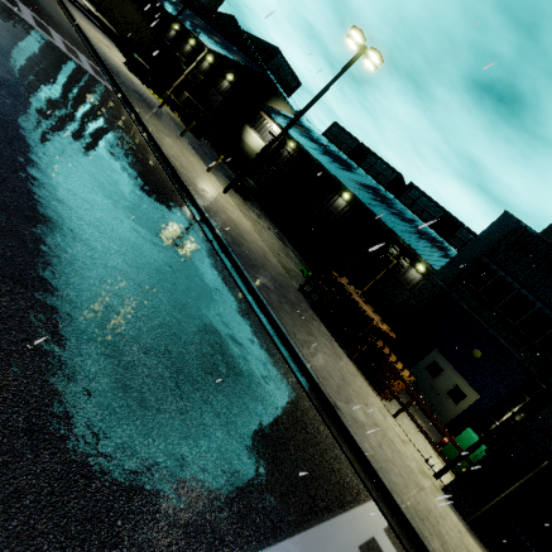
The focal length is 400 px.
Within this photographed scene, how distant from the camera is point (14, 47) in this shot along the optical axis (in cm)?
1220

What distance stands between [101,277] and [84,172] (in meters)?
3.88

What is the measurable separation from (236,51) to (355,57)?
24.0 m

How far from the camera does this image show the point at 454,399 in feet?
64.9

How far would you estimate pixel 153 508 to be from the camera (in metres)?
4.19

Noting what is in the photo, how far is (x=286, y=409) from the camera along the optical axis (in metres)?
8.32

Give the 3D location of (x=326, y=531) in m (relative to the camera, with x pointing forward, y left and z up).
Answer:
(6.27, -0.78, -3.89)

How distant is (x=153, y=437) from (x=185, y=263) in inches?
221

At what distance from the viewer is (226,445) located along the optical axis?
5.90m

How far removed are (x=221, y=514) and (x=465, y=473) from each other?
9591mm

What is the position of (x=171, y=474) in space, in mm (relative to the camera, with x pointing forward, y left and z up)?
(4695, 1188, -2249)

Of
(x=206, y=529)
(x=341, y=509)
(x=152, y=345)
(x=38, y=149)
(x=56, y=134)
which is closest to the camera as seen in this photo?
(x=206, y=529)

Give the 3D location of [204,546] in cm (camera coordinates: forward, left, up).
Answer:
(432, 75, -282)

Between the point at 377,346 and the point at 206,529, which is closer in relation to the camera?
the point at 206,529

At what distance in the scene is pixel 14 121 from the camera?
8346mm

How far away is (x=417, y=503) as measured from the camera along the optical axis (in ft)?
31.0

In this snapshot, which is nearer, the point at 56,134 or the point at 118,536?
the point at 118,536

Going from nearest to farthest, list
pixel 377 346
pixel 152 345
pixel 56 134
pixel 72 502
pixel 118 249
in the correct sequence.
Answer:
pixel 72 502
pixel 152 345
pixel 118 249
pixel 56 134
pixel 377 346

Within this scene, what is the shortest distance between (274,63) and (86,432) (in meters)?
41.1

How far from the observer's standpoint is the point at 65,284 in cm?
572

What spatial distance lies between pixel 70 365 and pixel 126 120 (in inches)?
590

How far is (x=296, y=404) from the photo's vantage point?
8901mm

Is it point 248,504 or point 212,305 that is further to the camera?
point 212,305
